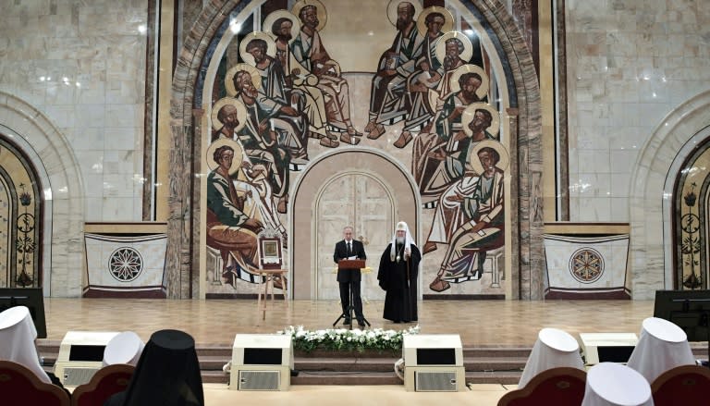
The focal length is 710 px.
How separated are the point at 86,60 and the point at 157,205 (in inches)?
136

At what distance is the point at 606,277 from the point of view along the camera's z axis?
1452 centimetres

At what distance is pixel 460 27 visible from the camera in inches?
595

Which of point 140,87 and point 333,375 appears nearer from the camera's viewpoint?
point 333,375

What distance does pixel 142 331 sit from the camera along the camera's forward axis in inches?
355

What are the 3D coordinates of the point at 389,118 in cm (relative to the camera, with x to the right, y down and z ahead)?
(73, -176, 1488)

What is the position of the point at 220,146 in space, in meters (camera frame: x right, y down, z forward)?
(-2.80, -1.17, 14.77)

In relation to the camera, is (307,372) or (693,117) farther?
(693,117)

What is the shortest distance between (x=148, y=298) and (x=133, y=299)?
0.95 ft

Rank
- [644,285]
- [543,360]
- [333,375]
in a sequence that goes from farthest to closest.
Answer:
[644,285] → [333,375] → [543,360]

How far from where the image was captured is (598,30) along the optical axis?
14.9 m

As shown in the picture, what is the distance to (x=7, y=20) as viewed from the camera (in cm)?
1508

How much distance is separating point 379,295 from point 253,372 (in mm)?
8439

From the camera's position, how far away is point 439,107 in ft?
48.7

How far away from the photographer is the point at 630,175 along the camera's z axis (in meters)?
14.6

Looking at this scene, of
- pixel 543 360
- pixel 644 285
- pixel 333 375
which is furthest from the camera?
pixel 644 285

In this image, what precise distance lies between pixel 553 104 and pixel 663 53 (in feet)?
8.32

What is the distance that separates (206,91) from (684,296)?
446 inches

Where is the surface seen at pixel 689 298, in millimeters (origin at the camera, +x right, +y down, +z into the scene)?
(2691, 767, 5715)

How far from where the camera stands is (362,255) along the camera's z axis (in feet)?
33.8

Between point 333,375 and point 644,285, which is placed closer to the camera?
point 333,375

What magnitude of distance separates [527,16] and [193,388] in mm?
13976

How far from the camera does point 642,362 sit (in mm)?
3848
